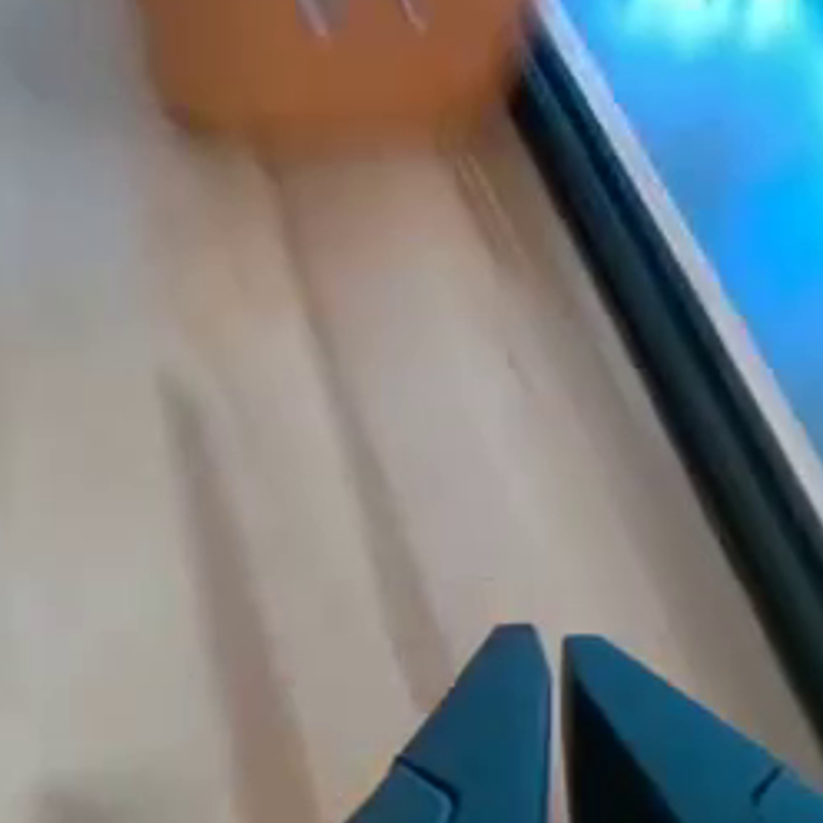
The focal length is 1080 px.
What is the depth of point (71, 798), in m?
0.233
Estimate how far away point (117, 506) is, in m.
0.277
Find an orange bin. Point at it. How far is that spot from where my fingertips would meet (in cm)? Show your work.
Where the fingertips would meet: at (578, 672), depth ≈ 10.9 cm
Orange bin: at (376, 74), depth ≈ 34.9 cm
Forward = object depth - fingertip depth = 34.9 - 10.9 = 24.0 cm
Right of the fingertips ≈ -4.2 cm
Down from the fingertips ≈ -15.3 cm
Total distance = √(forward² + right² + down²) = √(24.0² + (-4.2)² + (-15.3)²) = 28.8 cm
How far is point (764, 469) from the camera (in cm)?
29.8
